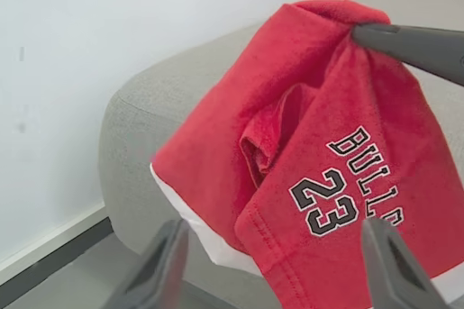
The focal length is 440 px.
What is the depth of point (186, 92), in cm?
50.6
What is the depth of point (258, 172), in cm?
26.7
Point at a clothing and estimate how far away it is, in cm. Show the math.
Position in the image: (304, 151)
Endpoints: (205, 249), (433, 115)
Span in pixels = sqrt((433 - 205)**2 + (249 - 115)**2) = 264 px
Actual span ~ 16.2 cm
Distance from the camera = focal length * actual span / span in pixels = 440 * 16.2 / 264 = 27.0 cm
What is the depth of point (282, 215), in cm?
26.5
